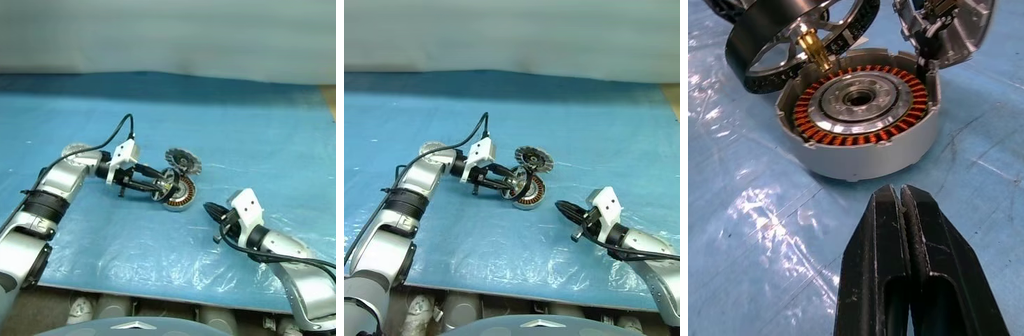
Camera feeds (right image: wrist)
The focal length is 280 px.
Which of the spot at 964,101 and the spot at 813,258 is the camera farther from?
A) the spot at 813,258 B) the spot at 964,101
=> B) the spot at 964,101
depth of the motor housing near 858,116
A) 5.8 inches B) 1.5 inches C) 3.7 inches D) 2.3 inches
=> A) 5.8 inches
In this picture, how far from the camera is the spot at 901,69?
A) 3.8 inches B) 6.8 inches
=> B) 6.8 inches
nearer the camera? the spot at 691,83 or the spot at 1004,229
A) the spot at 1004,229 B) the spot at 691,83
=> A) the spot at 1004,229
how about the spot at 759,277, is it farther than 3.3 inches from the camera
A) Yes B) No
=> A) Yes
